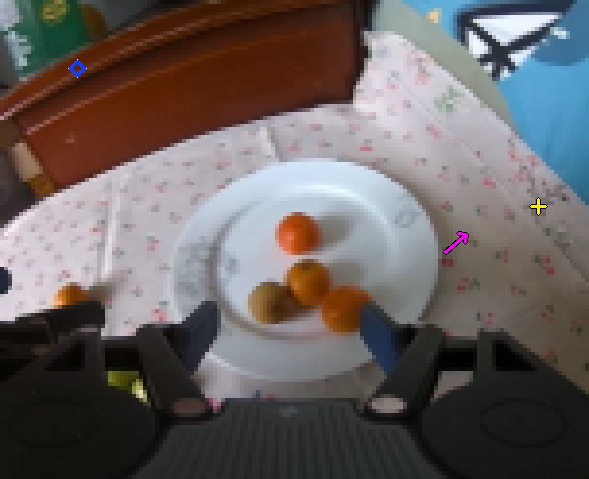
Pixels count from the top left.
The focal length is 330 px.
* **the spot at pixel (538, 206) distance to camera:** 18.1 cm
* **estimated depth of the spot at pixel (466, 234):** 25.0 cm
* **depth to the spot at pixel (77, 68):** 27.0 cm
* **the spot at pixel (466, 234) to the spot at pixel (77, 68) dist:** 41.4 cm
